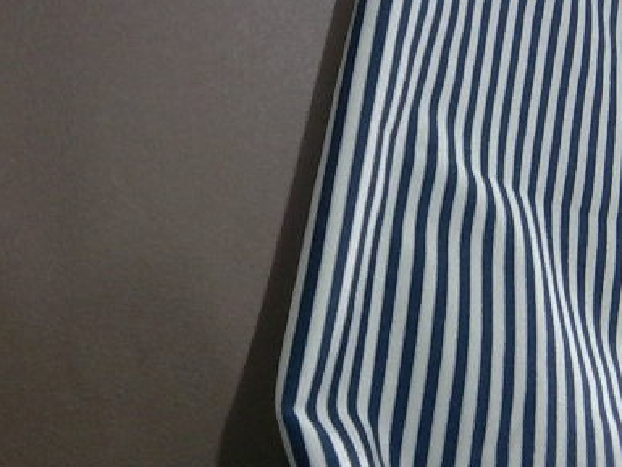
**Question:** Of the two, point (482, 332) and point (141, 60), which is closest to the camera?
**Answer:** point (141, 60)

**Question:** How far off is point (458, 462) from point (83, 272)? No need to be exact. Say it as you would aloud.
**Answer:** four inches

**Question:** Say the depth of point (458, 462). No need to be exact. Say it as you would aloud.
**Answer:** seven inches

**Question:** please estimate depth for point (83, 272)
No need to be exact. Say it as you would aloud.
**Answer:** six inches

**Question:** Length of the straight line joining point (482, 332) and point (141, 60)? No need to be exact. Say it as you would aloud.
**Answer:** four inches

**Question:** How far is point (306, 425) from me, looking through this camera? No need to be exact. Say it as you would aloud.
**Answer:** six inches

